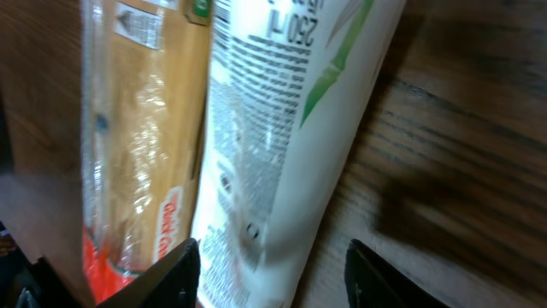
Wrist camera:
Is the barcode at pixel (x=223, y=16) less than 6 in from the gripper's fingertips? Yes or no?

yes

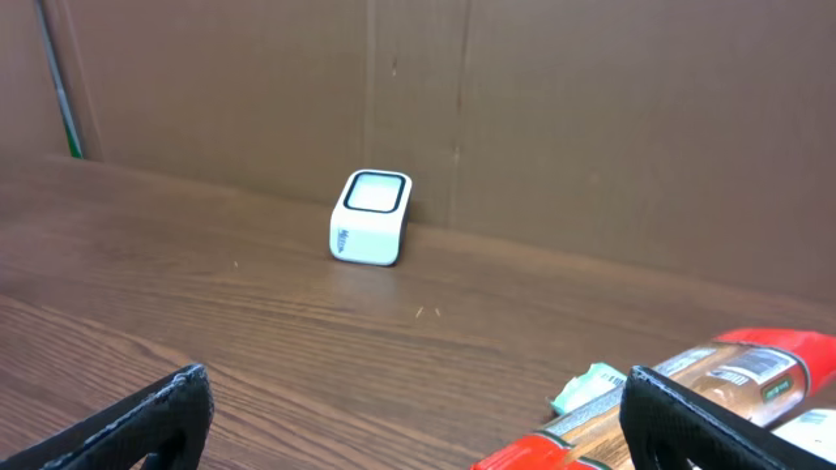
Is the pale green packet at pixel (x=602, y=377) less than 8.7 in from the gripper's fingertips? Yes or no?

no

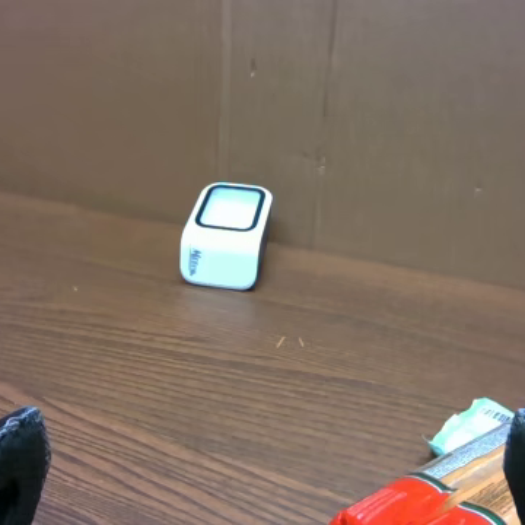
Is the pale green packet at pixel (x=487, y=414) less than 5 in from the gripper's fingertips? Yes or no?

no

